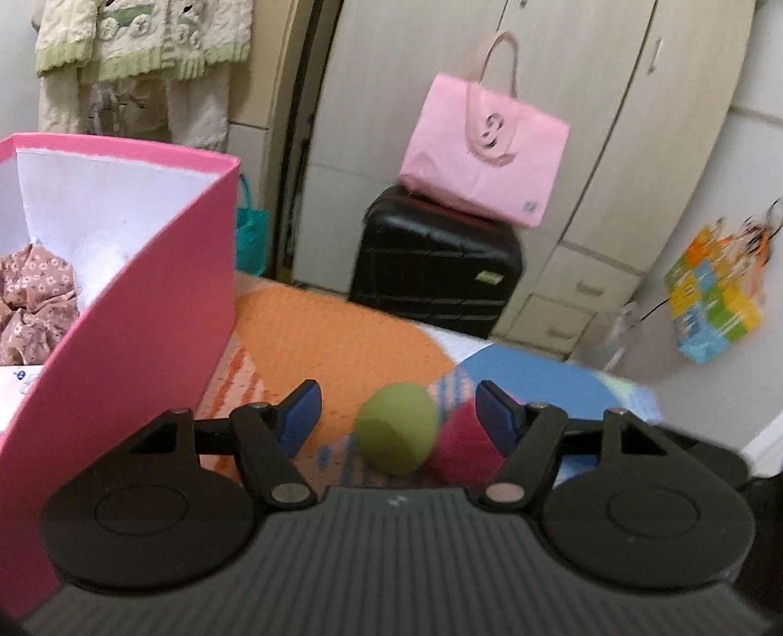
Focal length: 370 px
Measured across, the smooth olive-green soft ball near x=397, y=428 comes to 4.0 cm.
Measured from the camera, the tall pink cardboard box near x=147, y=313 is 9.9 cm away.
